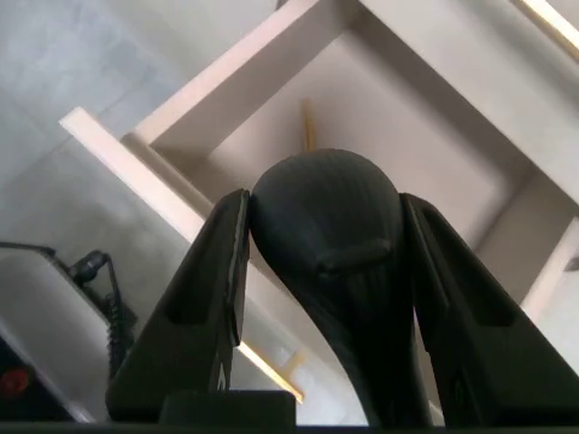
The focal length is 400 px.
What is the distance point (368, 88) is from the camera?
508 millimetres

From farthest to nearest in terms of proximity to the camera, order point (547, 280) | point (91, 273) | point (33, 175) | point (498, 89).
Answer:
point (33, 175) > point (91, 273) > point (547, 280) > point (498, 89)

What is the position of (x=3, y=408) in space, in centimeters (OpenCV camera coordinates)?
(-37.1, 24.8, 51.0)

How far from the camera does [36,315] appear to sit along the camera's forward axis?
0.538 metres

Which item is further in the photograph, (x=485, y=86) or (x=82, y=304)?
(x=82, y=304)

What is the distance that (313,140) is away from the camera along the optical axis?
19.01 inches

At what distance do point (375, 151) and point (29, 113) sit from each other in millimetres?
753

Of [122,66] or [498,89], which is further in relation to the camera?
[122,66]

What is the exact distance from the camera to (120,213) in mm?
836

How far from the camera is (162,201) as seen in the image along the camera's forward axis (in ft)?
0.954

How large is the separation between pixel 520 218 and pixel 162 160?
39.6cm

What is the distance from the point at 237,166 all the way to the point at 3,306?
37.8cm

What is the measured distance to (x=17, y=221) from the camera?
2.649 feet

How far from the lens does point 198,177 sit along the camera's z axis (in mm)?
463

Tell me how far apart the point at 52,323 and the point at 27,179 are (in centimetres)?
41.8

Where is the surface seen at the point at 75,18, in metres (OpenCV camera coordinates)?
(-0.486, -0.451, 0.890)

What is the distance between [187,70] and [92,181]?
37.5 cm

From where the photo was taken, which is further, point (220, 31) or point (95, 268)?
point (95, 268)

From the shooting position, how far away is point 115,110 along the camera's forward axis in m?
0.850

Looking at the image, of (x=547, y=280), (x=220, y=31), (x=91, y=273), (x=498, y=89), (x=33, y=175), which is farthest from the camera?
(x=33, y=175)

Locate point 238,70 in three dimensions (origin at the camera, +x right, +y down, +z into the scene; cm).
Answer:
(-4.5, -12.7, 34.0)

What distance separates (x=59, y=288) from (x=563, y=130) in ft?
1.984

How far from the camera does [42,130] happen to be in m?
0.832
